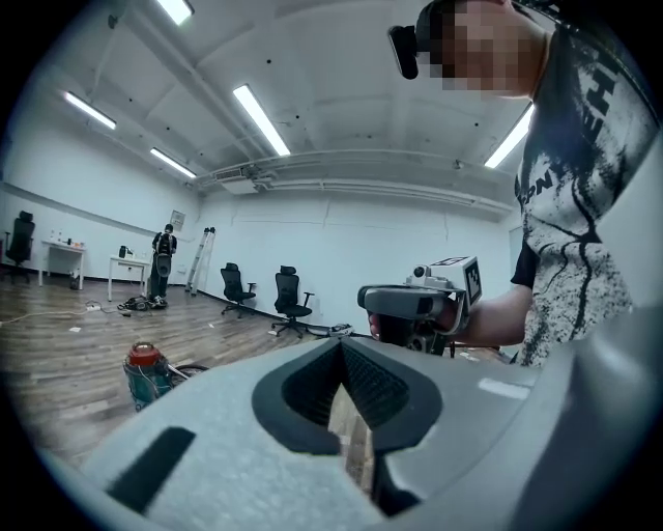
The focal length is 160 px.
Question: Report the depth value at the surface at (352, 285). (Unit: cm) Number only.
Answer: 301.0

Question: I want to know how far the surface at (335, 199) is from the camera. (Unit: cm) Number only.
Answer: 331.0

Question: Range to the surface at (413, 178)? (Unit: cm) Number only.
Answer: 286.6

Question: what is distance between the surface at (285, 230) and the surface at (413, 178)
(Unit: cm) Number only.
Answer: 301.3

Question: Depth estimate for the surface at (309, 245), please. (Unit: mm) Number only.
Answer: 3275

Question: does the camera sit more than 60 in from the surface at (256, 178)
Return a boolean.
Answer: true

